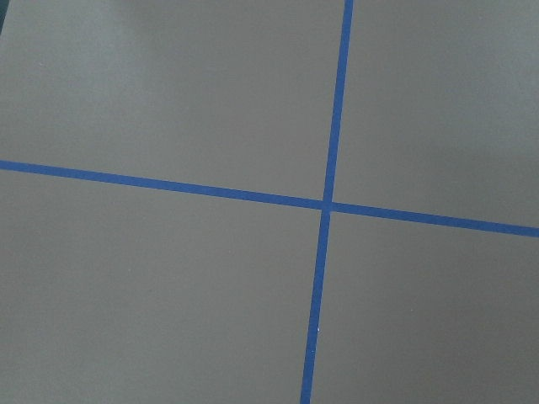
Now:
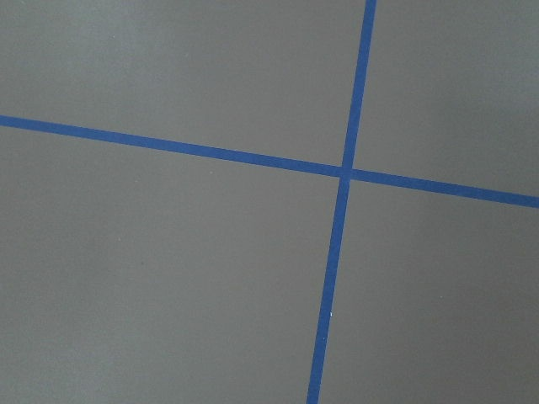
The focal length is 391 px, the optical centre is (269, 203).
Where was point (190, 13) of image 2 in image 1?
[189, 72]
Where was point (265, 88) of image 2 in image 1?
[255, 135]
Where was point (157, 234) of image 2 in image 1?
[163, 264]
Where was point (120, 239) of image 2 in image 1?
[130, 270]
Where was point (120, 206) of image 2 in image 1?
[130, 240]
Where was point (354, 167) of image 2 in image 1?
[333, 200]
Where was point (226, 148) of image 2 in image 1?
[222, 187]
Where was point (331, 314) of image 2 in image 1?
[318, 329]
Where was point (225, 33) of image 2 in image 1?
[219, 89]
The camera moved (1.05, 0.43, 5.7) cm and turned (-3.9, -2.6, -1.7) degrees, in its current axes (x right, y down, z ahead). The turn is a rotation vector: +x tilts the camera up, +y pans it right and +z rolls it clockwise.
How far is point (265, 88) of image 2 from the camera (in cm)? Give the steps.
Match in image 1: (255, 135)
Lens distortion: small
Without the rotation = (255, 135) rotated by (3.9, 2.6, 1.7) degrees = (275, 107)
Parallax in y = 107 - 88 = 19 px
Pixels from centre = 107 - 203 = -96 px
Depth = (focal length * move down - pixels from centre * move ahead) / parallax = (391 * 0.43 - (-96) * 5.7) / 19 = (168.13 - (-547.2)) / 19 = 715.33 / 19 = 37.6 cm
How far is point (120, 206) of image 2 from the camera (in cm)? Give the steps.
Match in image 1: (130, 240)
Lens distortion: small
Without the rotation = (130, 240) rotated by (3.9, 2.6, 1.7) degrees = (150, 209)
Parallax in x = 150 - 120 = 30 px
Pixels from centre = 150 - 269 = -119 px
Depth = (focal length * move right - pixels from centre * move ahead) / parallax = (391 * 1.05 - (-119) * 5.7) / 30 = (410.55 - (-678.3)) / 30 = 1088.85 / 30 = 36.3 cm
